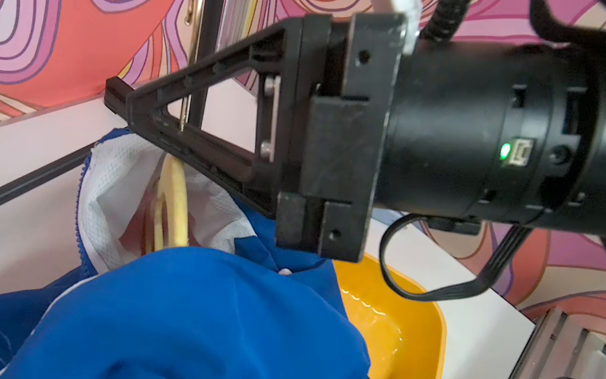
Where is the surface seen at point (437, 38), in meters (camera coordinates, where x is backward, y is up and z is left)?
(-0.154, 0.047, -0.043)

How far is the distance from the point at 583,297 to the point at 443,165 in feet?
2.058

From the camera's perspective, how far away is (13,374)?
0.096 meters

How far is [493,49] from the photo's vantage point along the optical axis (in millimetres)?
142

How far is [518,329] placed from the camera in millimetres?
601

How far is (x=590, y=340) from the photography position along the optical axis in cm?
63.5

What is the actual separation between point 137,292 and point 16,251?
0.398 metres

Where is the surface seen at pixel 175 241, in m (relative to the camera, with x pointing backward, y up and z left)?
(-0.161, -0.021, 0.056)

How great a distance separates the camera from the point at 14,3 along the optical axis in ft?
1.609

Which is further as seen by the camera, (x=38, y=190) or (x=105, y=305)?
(x=38, y=190)

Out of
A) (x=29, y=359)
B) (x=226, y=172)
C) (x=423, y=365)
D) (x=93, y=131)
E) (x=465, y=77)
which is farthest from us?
(x=93, y=131)

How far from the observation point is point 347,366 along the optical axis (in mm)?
179

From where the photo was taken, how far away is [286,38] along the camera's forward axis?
0.134m

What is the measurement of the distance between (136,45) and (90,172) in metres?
0.570

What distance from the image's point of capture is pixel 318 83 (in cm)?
13.5

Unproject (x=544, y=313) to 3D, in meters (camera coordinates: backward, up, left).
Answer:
(-0.676, -0.185, -0.356)

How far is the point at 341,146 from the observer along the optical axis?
0.375 ft

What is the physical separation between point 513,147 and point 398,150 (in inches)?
1.25

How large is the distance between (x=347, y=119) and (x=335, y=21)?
0.133ft

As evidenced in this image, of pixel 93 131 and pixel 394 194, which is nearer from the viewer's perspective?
pixel 394 194

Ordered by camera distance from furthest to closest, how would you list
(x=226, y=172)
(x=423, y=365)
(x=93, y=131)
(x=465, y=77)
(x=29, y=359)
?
(x=93, y=131), (x=423, y=365), (x=226, y=172), (x=465, y=77), (x=29, y=359)

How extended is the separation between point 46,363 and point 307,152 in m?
0.098
